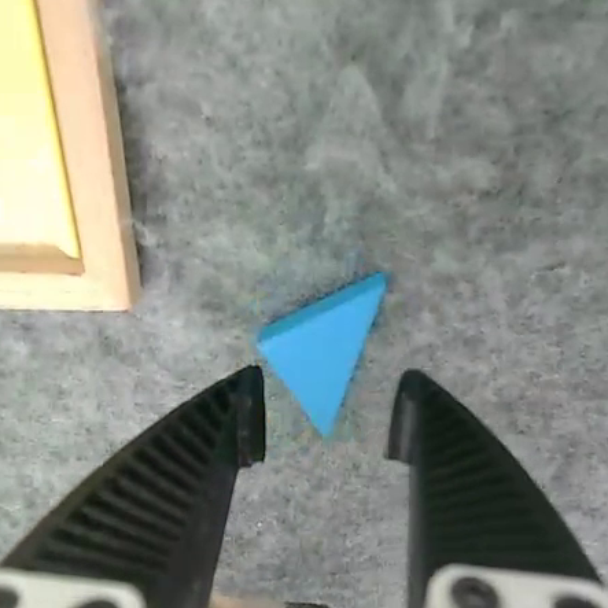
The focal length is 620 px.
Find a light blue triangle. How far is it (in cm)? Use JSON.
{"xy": [314, 346], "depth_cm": 14.7}
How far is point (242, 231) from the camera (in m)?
0.143
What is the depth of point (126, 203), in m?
0.136
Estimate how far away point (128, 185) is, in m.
0.139
